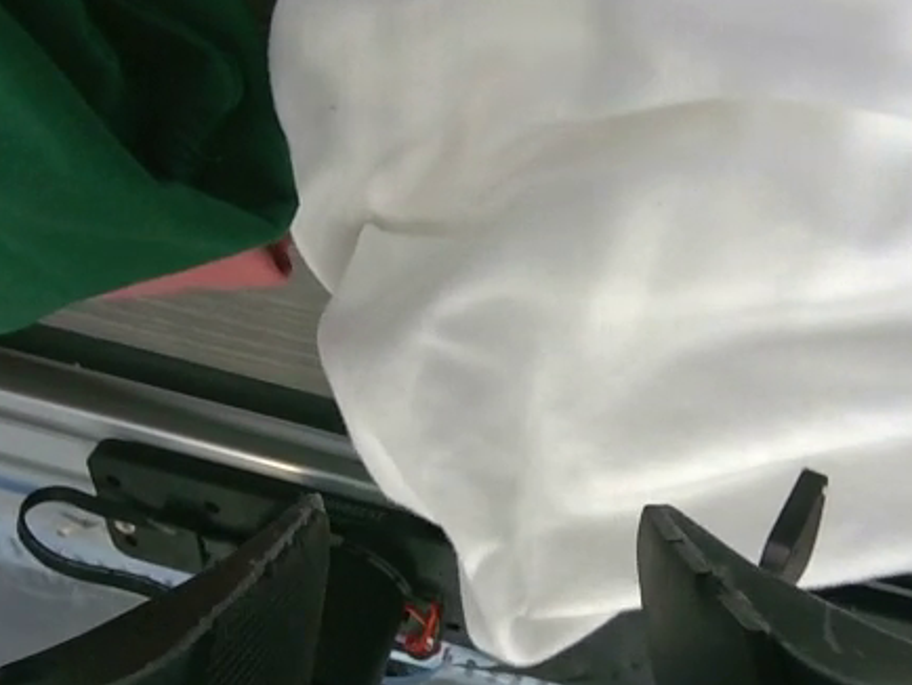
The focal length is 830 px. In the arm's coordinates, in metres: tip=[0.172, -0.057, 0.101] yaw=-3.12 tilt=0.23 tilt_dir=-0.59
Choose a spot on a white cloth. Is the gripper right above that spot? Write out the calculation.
White cloth: at (700, 202)
Where the gripper would land: (526, 373)
Gap right in the image: about 0.031 m
Gap up in the image: about 0.035 m
Image right, in the arm's axes = (cos(yaw), sin(yaw)) = (cos(-3.12), sin(-3.12)) = (-1.000, -0.022)
Image up, in the arm's axes = (-sin(yaw), cos(yaw)) = (0.022, -1.000)
Move = gap right * image right + gap up * image up = 0.031 * (-1.000, -0.022) + 0.035 * (0.022, -1.000) = (-0.030, -0.036) m
New position = tip + move = (0.172, -0.057) + (-0.030, -0.036) = (0.142, -0.093) m
Distance to move = sqrt((-0.030)^2 + (-0.036)^2) = 0.047 m
Lined up (within 0.02 m)? 0.047 >= 0.02, so no
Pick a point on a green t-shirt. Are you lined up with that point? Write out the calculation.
Green t-shirt: at (55, 125)
Where the gripper would land: (526, 373)
Gap right in the image: about -0.071 m
Gap up in the image: about 0.062 m
Image right, in the arm's axes = (cos(yaw), sin(yaw)) = (cos(-3.12), sin(-3.12)) = (-1.000, -0.022)
Image up, in the arm's axes = (-sin(yaw), cos(yaw)) = (0.022, -1.000)
Move = gap right * image right + gap up * image up = -0.071 * (-1.000, -0.022) + 0.062 * (0.022, -1.000) = (0.072, -0.060) m
New position = tip + move = (0.172, -0.057) + (0.072, -0.060) = (0.244, -0.117) m
Distance to move = sqrt(0.072^2 + (-0.060)^2) = 0.094 m
Lined up (within 0.02 m)? 0.094 >= 0.02, so no
